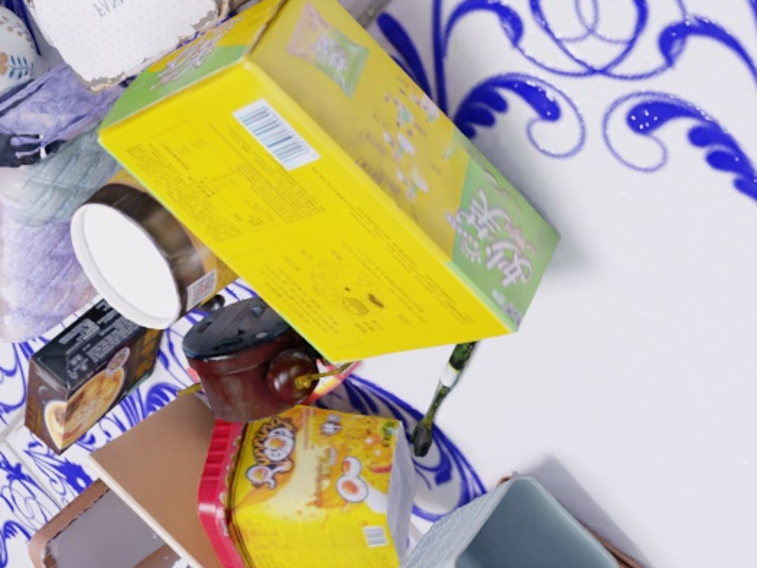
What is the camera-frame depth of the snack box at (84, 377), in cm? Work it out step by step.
Opposite edges: (40, 440), (159, 330)
Physical size across the view ≈ 12.7 cm
Size in the image = sqrt((159 - 40)^2 + (440 - 330)^2) = 162 px
Focal length ≈ 1330 px
Depth = focal length * physical size / size in the image = 1330 * 12.7 / 162 = 104.3 cm
